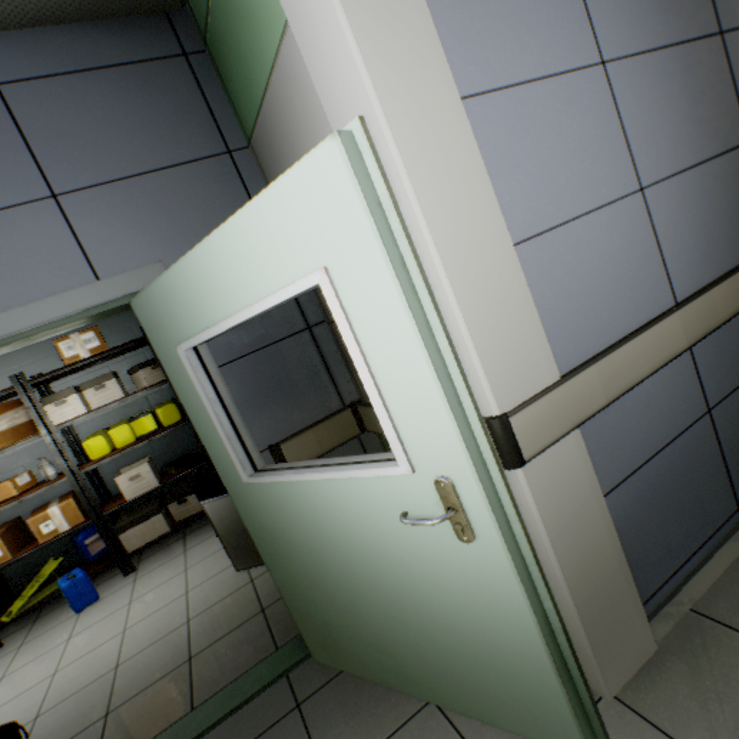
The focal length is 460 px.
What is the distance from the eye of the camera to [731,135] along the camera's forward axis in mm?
1988

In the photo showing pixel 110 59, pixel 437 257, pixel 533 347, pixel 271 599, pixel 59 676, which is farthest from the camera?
pixel 59 676

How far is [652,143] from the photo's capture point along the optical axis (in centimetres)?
179

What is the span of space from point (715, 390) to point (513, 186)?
1.30 metres

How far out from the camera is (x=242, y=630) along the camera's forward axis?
301 cm

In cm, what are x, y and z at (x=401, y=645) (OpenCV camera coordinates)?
(13, 112, 184)

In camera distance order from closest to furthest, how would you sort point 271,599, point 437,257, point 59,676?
point 437,257
point 271,599
point 59,676

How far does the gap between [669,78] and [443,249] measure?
4.56 ft

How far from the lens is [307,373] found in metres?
2.52

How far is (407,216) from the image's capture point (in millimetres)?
1395

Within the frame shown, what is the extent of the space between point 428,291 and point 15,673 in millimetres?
4784

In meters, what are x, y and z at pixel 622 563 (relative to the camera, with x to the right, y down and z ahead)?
(0.93, 0.71, 1.64)

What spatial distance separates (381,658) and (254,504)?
87cm

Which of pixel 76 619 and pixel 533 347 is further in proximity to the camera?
pixel 76 619

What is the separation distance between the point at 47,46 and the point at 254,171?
968 mm

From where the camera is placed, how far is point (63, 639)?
4.04m

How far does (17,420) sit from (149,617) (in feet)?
8.17

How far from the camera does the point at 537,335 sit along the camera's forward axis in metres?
1.51

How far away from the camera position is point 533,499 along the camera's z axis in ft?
4.88

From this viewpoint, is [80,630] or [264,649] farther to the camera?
[80,630]

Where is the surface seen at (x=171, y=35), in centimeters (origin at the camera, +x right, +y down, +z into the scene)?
(-96, -163, 230)

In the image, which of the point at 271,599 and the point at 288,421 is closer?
the point at 288,421

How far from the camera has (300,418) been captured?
2503 mm
